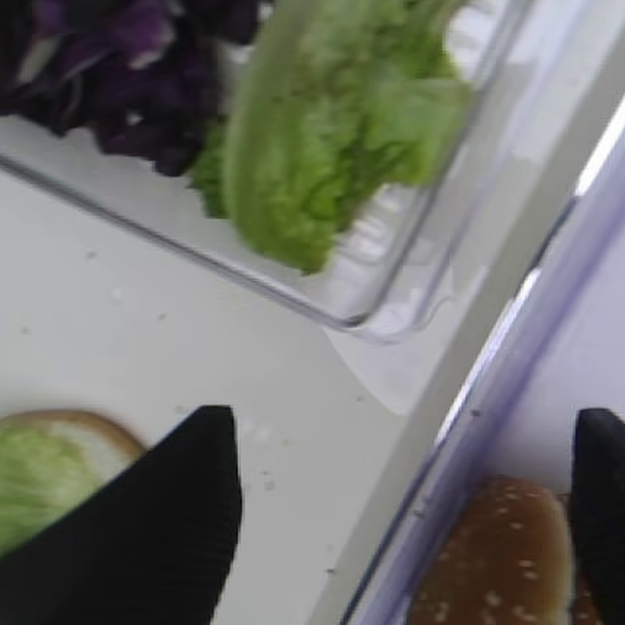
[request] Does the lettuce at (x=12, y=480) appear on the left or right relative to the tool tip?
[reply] left
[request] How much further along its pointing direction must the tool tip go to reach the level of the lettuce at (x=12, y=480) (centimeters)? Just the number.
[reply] 10.9
